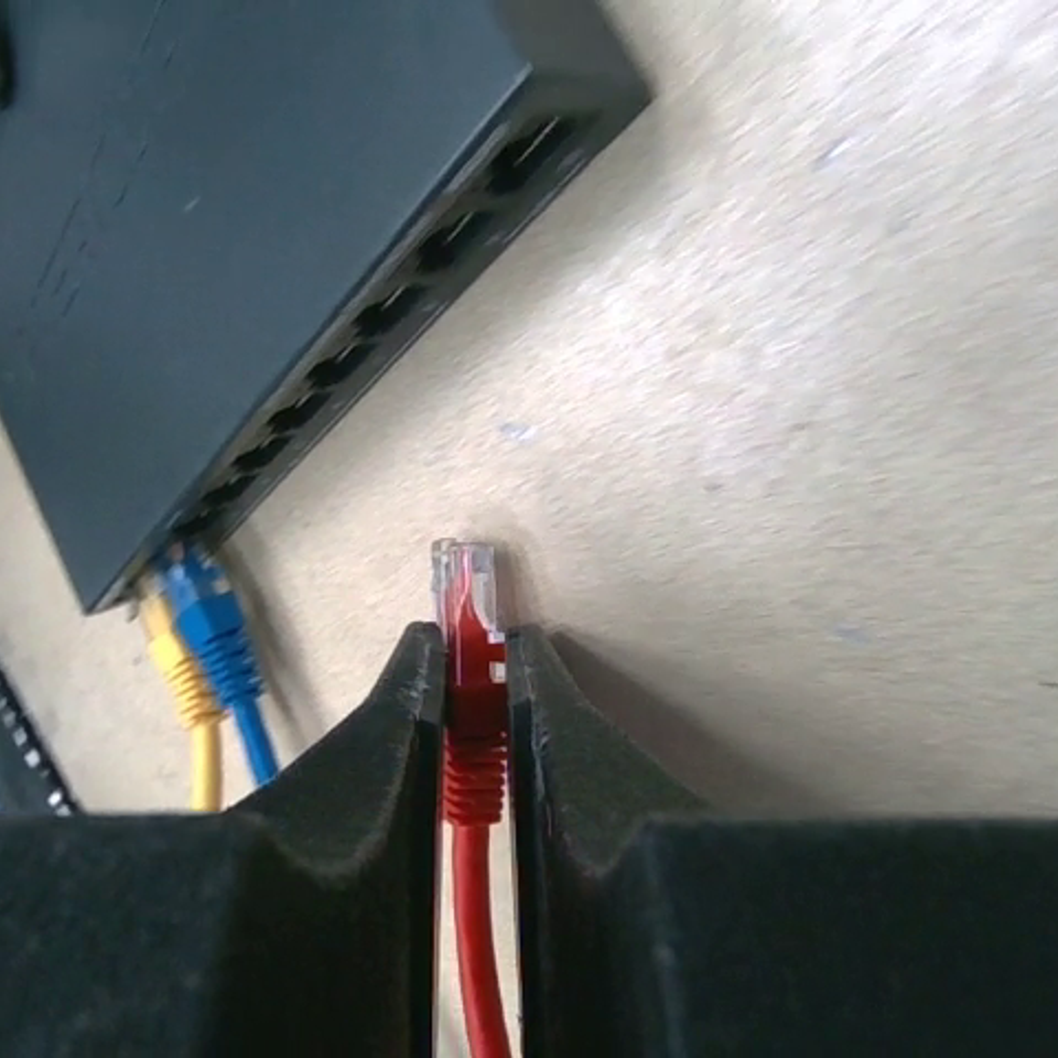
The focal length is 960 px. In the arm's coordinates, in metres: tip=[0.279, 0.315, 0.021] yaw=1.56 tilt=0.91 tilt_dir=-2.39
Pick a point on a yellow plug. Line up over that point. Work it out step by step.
Yellow plug: pixel (179, 675)
Going straight down, the gripper lands at: (523, 691)
Gap right in the image ≈ -0.083 m
Gap up in the image ≈ -0.014 m
Image right, in the arm's axes = (cos(yaw), sin(yaw)) = (cos(1.56), sin(1.56)) = (0.011, 1.000)
Image up, in the arm's axes = (-sin(yaw), cos(yaw)) = (-1.000, 0.011)
Move = gap right · image right + gap up · image up = -0.083 · (0.011, 1.000) + (-0.014) · (-1.000, 0.011) = (0.013, -0.083) m
New position = tip + move = (0.279, 0.315) + (0.013, -0.083) = (0.292, 0.232) m
Length of the move = √(0.013² + (-0.083)²) = 0.084 m
Lined up before the move (within 0.02 m)? 0.084 ≥ 0.02, so no
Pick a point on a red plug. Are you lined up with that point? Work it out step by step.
Red plug: pixel (472, 591)
Going straight down, the gripper lands at: (523, 691)
Gap right in the image ≈ -0.002 m
Gap up in the image ≈ 0.018 m
Image right, in the arm's axes = (cos(yaw), sin(yaw)) = (cos(1.56), sin(1.56)) = (0.011, 1.000)
Image up, in the arm's axes = (-sin(yaw), cos(yaw)) = (-1.000, 0.011)
Move = gap right · image right + gap up · image up = -0.002 · (0.011, 1.000) + 0.018 · (-1.000, 0.011) = (-0.018, -0.002) m
New position = tip + move = (0.279, 0.315) + (-0.018, -0.002) = (0.261, 0.313) m
Length of the move = √((-0.018)² + (-0.002)²) = 0.018 m
Lined up (within 0.02 m)? 0.018 < 0.02, so yes
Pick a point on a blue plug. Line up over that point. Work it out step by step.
Blue plug: pixel (214, 627)
Going straight down, the gripper lands at: (523, 691)
Gap right in the image ≈ -0.069 m
Gap up in the image ≈ 0.000 m
Image right, in the arm's axes = (cos(yaw), sin(yaw)) = (cos(1.56), sin(1.56)) = (0.011, 1.000)
Image up, in the arm's axes = (-sin(yaw), cos(yaw)) = (-1.000, 0.011)
Move = gap right · image right + gap up · image up = -0.069 · (0.011, 1.000) + 0.000 · (-1.000, 0.011) = (-0.001, -0.069) m
New position = tip + move = (0.279, 0.315) + (-0.001, -0.069) = (0.278, 0.246) m
Length of the move = √((-0.001)² + (-0.069)²) = 0.069 m
Lined up before the move (within 0.02 m)? 0.069 ≥ 0.02, so no
